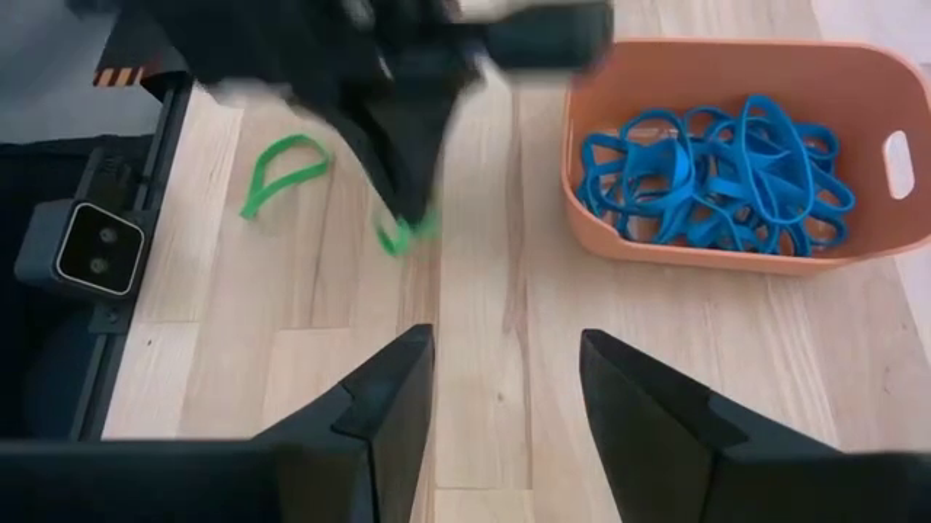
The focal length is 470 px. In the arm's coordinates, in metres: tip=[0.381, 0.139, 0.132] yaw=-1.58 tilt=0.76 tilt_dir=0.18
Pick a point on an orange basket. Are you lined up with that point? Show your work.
Orange basket: pixel (845, 86)
Spot straight below the gripper: (535, 402)
Gap right in the picture ≈ 0.160 m
Gap up in the picture ≈ 0.142 m
Picture right, in the arm's axes = (cos(yaw), sin(yaw)) = (cos(-1.58), sin(-1.58)) = (-0.009, -1.000)
Picture up, in the arm's axes = (-sin(yaw), cos(yaw)) = (1.000, -0.009)
Move = gap right × picture right + gap up × picture up = 0.160 × (-0.009, -1.000) + 0.142 × (1.000, -0.009) = (0.141, -0.161) m
Target = tip + move = (0.381, 0.139) + (0.141, -0.161) = (0.522, -0.022) m
Distance to move = √(0.141² + (-0.161)²) = 0.214 m
Lined up (within 0.02 m)? 0.214 ≥ 0.02, so no
